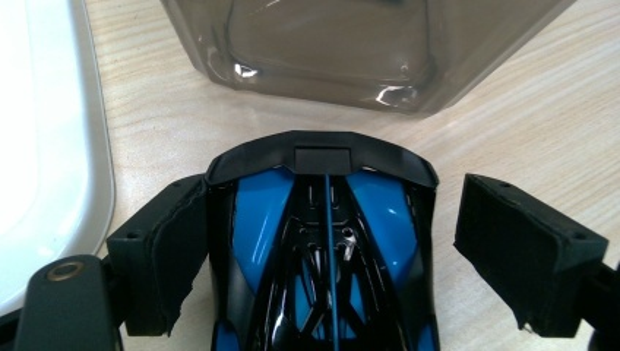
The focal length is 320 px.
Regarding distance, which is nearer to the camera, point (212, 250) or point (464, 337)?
point (212, 250)

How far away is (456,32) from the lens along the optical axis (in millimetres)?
170

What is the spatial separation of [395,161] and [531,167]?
9.8 centimetres

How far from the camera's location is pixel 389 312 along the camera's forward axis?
7.2 centimetres

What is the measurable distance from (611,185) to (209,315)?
0.18 m

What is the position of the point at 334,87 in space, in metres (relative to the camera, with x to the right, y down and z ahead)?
(0.011, -0.041, 0.148)

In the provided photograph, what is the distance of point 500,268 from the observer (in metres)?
0.08

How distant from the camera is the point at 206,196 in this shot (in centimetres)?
8.3

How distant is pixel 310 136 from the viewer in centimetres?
8.6

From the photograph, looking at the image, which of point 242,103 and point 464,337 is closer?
point 464,337

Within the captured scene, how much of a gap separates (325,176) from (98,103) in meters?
0.11

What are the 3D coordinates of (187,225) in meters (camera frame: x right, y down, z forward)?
(-0.029, 0.012, 0.075)

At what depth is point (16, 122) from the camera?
0.12 m

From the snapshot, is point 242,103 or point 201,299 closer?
point 201,299

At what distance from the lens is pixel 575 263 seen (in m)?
0.06

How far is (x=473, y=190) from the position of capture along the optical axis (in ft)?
0.28

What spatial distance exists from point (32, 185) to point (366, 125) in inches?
5.22

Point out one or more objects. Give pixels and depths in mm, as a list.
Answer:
- blue-and-black toy car (322, 256): 76 mm
